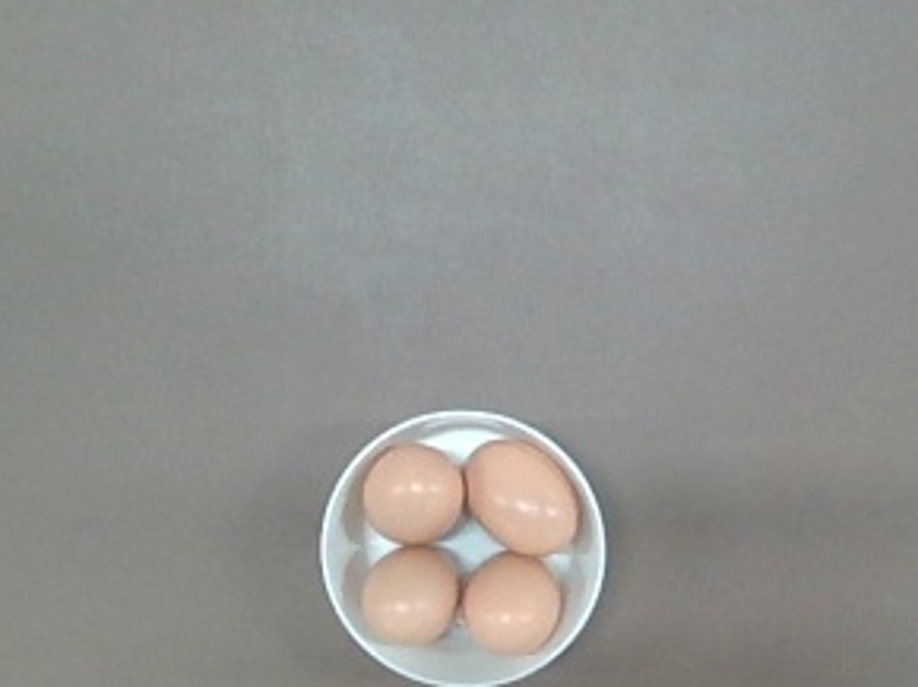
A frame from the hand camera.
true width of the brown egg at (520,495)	55 millimeters
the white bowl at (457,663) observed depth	521 millimeters
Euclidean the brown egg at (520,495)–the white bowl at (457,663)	77 millimeters
